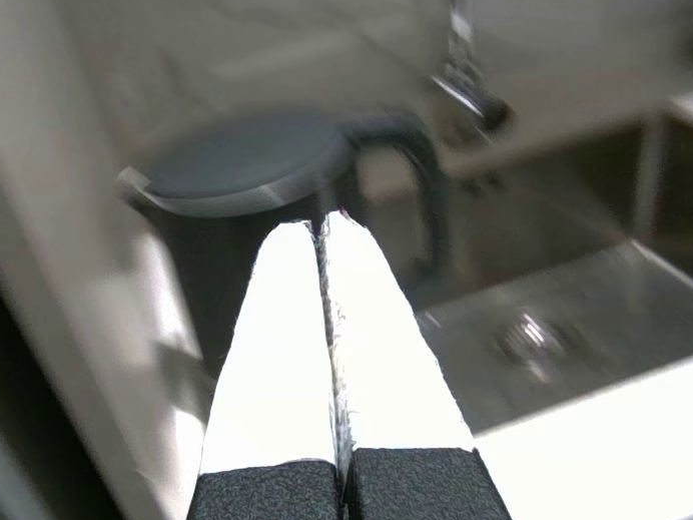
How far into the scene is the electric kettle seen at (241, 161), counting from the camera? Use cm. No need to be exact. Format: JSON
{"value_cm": 37}

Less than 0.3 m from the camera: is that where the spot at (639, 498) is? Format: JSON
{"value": false}

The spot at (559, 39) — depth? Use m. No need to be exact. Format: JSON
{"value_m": 0.92}

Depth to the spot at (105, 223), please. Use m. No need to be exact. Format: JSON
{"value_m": 0.41}

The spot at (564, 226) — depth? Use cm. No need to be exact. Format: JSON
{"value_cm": 94}

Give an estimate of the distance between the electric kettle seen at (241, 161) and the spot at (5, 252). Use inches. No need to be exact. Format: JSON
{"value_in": 7}

